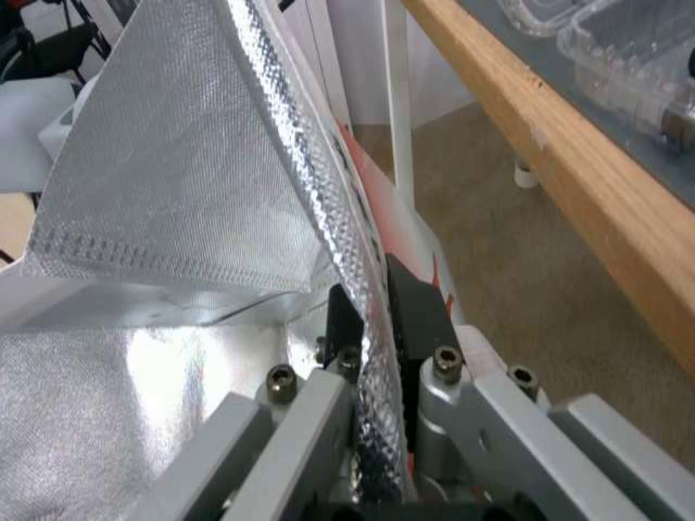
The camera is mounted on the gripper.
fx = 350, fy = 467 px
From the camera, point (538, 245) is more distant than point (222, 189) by 86 centimetres.
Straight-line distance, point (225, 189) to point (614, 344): 97 centimetres.
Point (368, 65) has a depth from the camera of 136 centimetres.
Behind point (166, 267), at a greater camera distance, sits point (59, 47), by 172 centimetres.
